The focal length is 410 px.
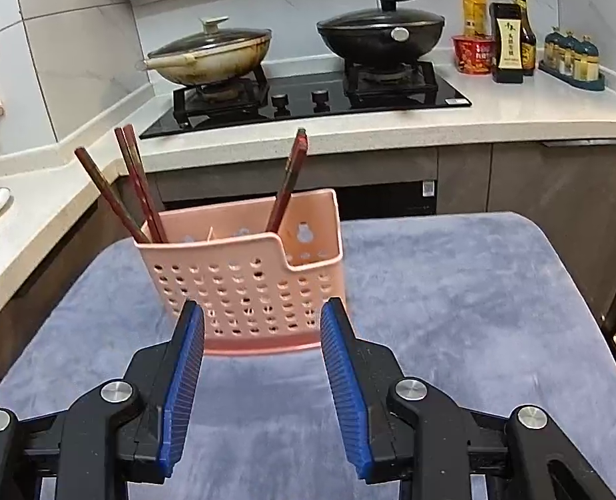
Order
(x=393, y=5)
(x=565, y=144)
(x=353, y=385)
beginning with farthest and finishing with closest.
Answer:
1. (x=393, y=5)
2. (x=565, y=144)
3. (x=353, y=385)

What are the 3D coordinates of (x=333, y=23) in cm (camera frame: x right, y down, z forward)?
(7.2, -52.6, 86.2)

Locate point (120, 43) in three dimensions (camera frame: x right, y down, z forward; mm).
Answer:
(-563, -628, 1052)

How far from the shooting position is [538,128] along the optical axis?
2.374ft

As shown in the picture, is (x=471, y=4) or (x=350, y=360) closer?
(x=350, y=360)

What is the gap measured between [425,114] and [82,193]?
27.54 inches

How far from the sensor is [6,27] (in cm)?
62.1

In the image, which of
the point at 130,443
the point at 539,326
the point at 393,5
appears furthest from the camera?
the point at 393,5

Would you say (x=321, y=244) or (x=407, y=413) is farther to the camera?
(x=321, y=244)

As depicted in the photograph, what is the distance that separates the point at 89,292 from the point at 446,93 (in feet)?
2.77

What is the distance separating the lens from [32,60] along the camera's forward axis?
2.217 feet

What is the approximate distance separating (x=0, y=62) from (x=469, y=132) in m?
1.03

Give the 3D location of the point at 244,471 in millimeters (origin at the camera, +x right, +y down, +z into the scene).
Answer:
(-48, 189, 311)

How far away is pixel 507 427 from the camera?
0.07 metres

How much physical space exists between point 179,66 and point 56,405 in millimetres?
758

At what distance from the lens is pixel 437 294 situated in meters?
0.46

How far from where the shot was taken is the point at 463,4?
3.480 ft

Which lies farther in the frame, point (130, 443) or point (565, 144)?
point (565, 144)

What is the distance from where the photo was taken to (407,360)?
1.278 feet

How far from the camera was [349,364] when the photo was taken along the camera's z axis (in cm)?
9.6

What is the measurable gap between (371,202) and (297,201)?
0.49 m

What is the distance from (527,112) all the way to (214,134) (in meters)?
0.68

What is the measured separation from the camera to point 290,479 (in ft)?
0.99
